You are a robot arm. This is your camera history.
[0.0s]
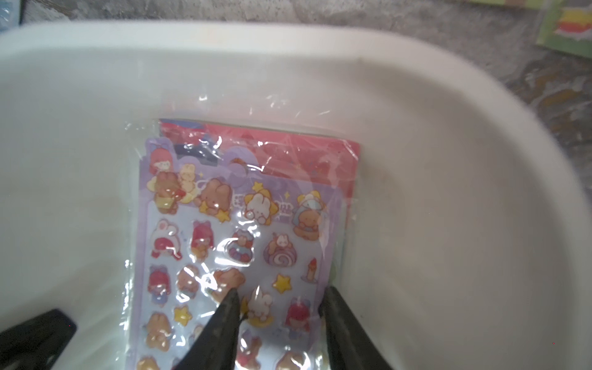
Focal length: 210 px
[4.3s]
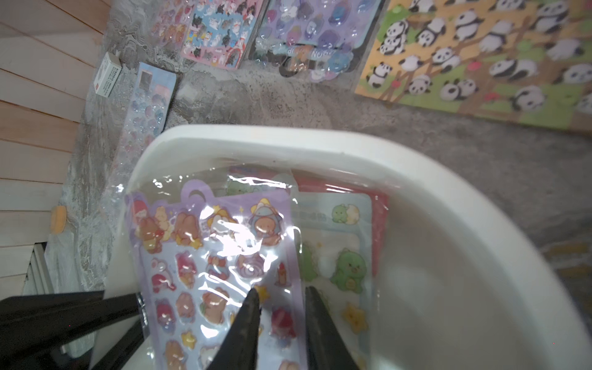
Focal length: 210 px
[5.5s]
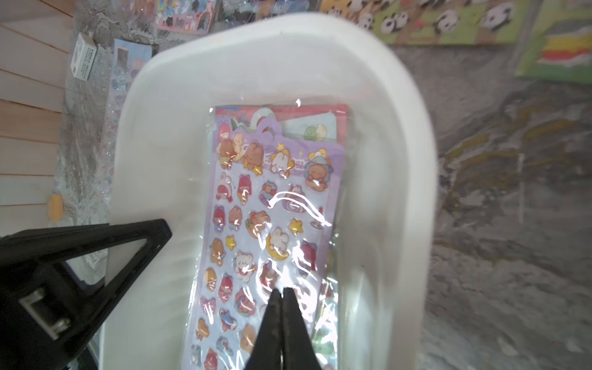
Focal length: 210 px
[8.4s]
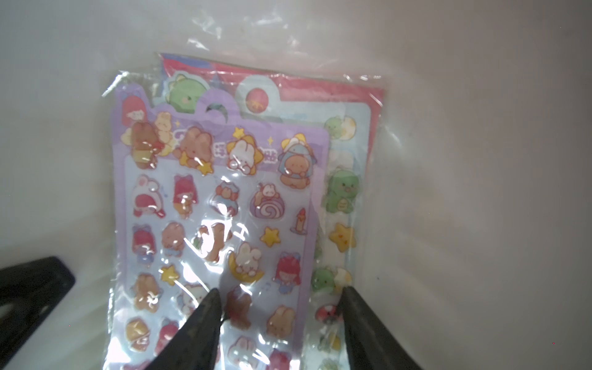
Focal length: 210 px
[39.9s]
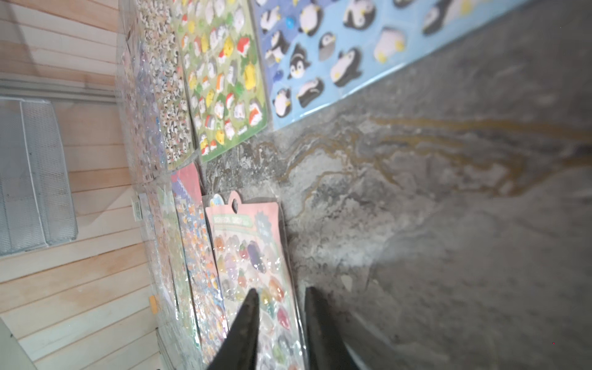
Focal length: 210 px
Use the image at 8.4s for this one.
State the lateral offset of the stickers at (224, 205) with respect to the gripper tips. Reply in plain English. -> Looks like 2.7 centimeters to the left.
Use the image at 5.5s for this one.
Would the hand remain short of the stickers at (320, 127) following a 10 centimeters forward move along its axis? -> no
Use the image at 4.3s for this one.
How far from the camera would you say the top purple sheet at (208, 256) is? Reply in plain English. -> It's about 10.1 centimeters away.
